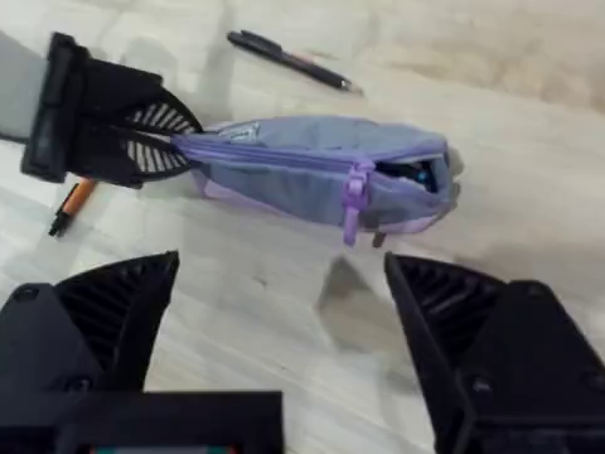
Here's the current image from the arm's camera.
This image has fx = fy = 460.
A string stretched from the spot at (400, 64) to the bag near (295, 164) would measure 0.15 m.
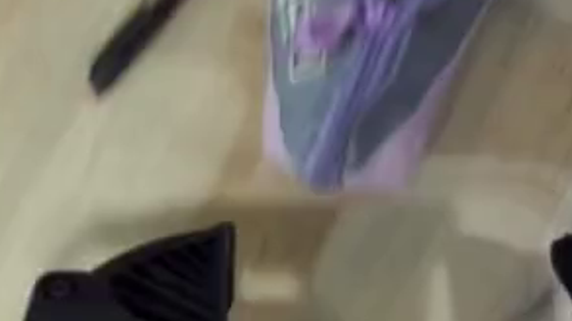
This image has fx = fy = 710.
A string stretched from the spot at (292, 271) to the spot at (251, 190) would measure 0.04 m.
